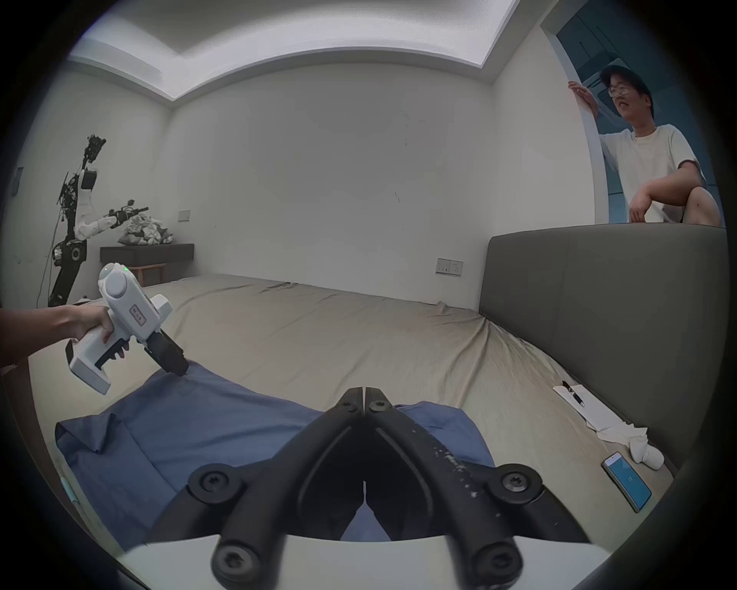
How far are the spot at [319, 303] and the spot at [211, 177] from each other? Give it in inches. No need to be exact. 58 in
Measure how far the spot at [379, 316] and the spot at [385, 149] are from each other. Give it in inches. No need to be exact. 42 in
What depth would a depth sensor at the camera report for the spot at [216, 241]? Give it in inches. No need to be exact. 55 in
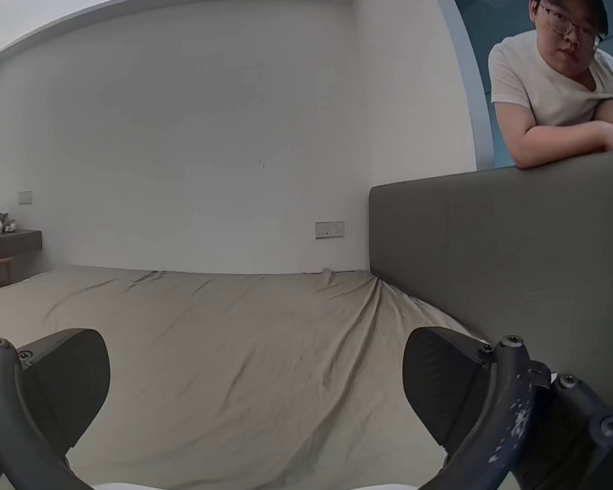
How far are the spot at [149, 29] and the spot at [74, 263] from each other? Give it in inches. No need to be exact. 67 in
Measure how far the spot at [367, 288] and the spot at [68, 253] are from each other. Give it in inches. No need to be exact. 74 in
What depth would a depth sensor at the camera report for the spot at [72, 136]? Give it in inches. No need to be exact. 44 in
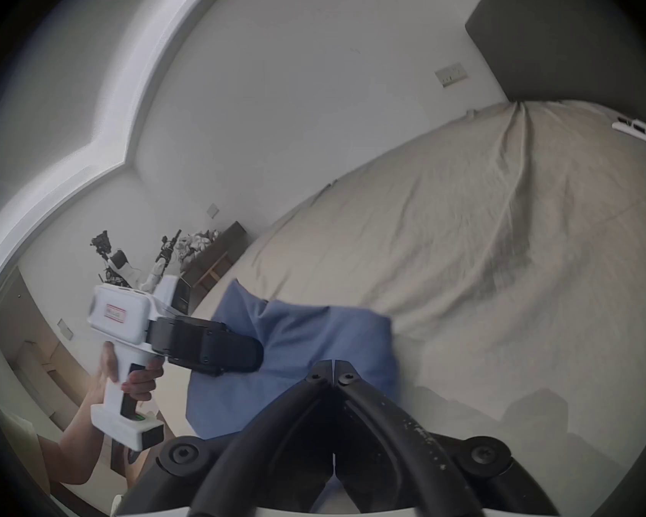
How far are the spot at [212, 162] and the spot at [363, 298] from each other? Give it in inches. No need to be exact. 74 in
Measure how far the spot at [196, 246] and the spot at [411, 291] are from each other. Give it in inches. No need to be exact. 77 in
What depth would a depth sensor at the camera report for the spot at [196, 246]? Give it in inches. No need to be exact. 69 in
